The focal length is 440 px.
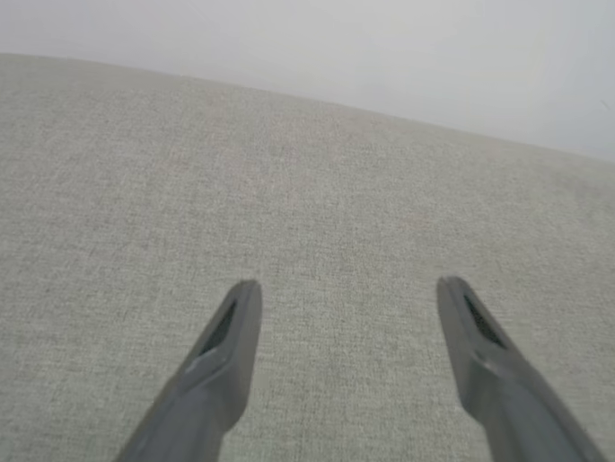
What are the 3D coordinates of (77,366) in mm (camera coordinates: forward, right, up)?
(185, -91, -53)

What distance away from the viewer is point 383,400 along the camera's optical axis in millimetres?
189

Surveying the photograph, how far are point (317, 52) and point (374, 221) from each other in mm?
362

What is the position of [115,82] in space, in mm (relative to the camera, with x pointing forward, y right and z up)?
(385, -161, 126)

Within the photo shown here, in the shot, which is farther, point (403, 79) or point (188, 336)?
point (403, 79)

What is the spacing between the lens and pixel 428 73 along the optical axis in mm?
571

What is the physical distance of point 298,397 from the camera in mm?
186

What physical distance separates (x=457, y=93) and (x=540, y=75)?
0.383 ft

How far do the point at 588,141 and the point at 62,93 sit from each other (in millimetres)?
679

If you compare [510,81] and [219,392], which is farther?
[510,81]

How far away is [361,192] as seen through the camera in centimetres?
29.4

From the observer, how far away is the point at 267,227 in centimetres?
25.7

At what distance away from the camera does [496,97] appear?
592mm

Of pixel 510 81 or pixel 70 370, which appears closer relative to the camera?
pixel 70 370

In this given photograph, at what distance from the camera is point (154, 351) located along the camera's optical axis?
193 millimetres

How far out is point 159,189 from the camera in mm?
271

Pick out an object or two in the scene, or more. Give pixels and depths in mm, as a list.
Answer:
- pale wall [320,4]: 521 mm

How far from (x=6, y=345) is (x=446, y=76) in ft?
1.817
